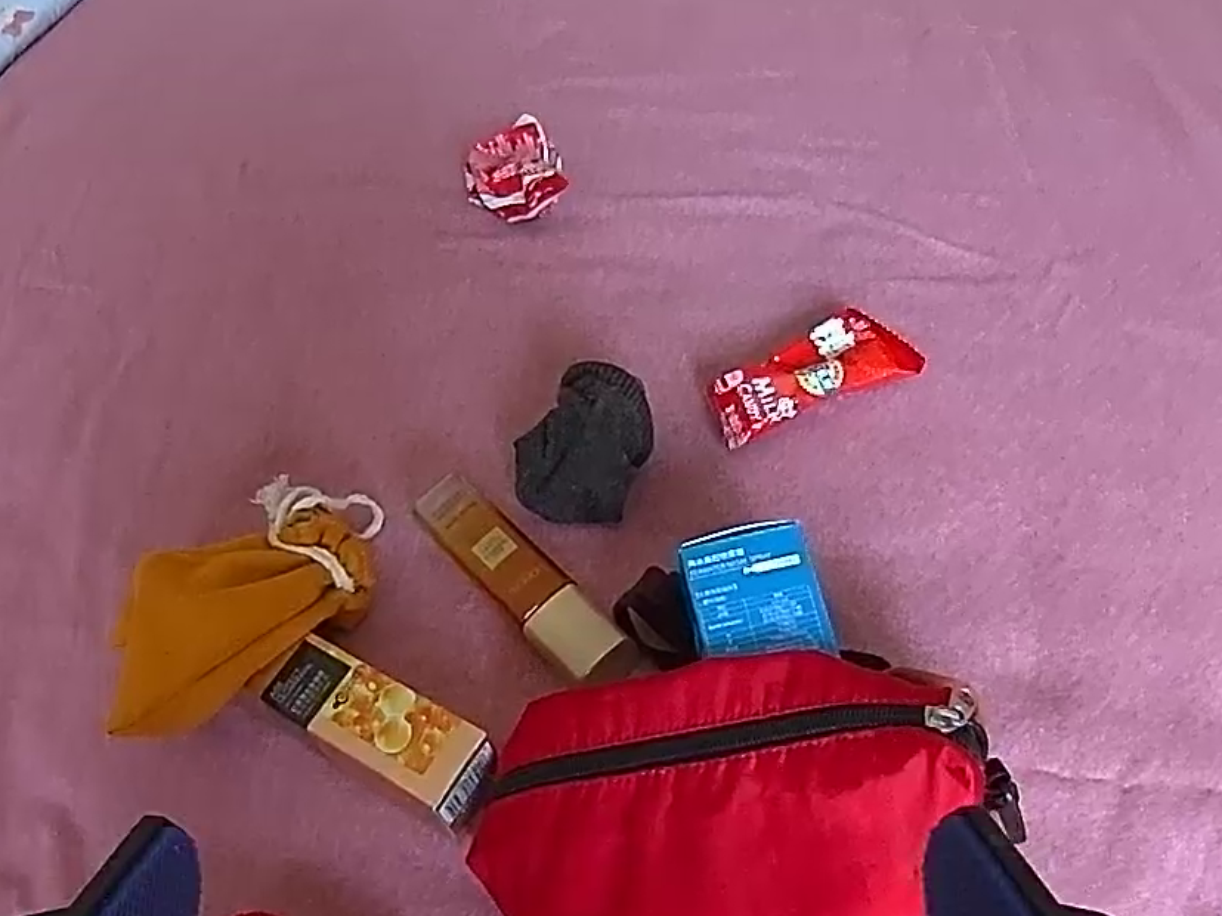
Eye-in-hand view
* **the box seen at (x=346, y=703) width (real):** 4 centimetres
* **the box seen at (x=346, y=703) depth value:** 34 centimetres
